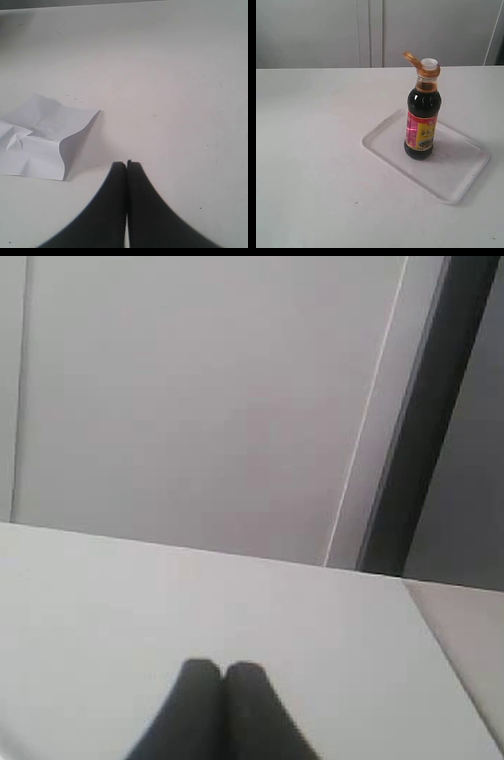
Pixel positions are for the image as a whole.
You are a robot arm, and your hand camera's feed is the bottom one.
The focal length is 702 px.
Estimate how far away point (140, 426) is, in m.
1.139
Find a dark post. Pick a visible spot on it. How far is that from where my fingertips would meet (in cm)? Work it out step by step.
Where the fingertips would meet: at (218, 714), depth ≈ 12.0 cm
Dark post: at (435, 386), depth ≈ 108.9 cm
Ahead = object depth - fingertip depth = 108.9 - 12.0 = 96.9 cm
Right of the fingertips ≈ 33.1 cm
Down from the fingertips ≈ -24.9 cm
Total distance = √(ahead² + right² + down²) = √(96.9² + 33.1² + (-24.9)²) = 105.4 cm
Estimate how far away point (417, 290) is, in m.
1.068
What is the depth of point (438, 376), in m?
1.084
